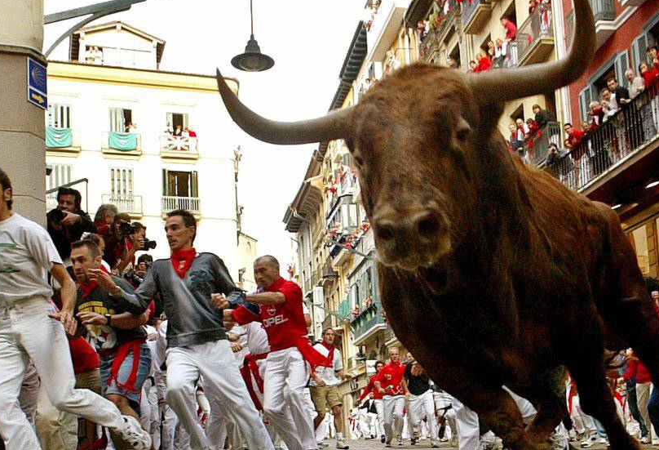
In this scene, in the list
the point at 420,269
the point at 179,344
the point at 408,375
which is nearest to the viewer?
the point at 420,269

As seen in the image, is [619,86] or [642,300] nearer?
[642,300]

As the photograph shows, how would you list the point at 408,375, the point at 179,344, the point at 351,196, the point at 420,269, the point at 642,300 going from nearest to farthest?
1. the point at 420,269
2. the point at 642,300
3. the point at 179,344
4. the point at 408,375
5. the point at 351,196

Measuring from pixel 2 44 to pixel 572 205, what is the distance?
728cm

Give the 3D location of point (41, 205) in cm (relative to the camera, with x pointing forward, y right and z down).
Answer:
(1085, -302, -20)

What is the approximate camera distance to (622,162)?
22.3 meters

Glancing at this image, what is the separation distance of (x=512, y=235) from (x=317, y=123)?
1.07 meters

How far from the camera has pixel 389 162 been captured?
164 inches

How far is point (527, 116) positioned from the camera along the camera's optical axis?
1252 inches

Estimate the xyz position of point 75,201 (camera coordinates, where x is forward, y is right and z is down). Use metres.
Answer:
(11.47, -2.82, -0.26)

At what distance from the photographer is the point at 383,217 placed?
154 inches

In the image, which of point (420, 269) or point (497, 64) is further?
point (497, 64)

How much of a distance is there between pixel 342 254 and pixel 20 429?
187ft

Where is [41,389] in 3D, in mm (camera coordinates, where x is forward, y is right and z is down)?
(8813, -2461, 1400)

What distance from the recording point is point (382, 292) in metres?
5.21

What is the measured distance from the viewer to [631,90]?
886 inches

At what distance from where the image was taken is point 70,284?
304 inches

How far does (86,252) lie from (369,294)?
157ft

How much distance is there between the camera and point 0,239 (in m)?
7.67

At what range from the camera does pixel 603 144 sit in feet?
79.0

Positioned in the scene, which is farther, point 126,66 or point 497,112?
point 126,66

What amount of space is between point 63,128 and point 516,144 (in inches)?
1168

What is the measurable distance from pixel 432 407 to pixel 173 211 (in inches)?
525
